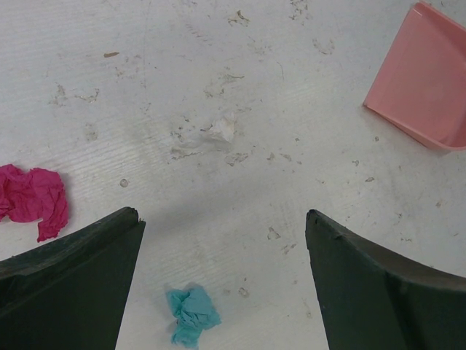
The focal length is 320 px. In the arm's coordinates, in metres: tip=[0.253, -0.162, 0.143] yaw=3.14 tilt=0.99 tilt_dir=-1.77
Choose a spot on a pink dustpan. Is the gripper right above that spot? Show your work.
Pink dustpan: at (434, 94)
Spot straight below the gripper: (183, 209)
Gap right in the image ≈ 0.282 m
Gap up in the image ≈ 0.131 m
Image right, in the arm's axes = (cos(yaw), sin(yaw)) = (cos(3.14), sin(3.14)) = (-1.000, 0.002)
Image up, in the arm's axes = (-sin(yaw), cos(yaw)) = (-0.002, -1.000)
Move = gap right · image right + gap up · image up = 0.282 · (-1.000, 0.002) + 0.131 · (-0.002, -1.000) = (-0.282, -0.130) m
Target = tip + move = (0.253, -0.162) + (-0.282, -0.130) = (-0.029, -0.292) m
Distance to move = √((-0.282)² + (-0.130)²) = 0.311 m
Lined up (within 0.02 m)? 0.311 ≥ 0.02, so no
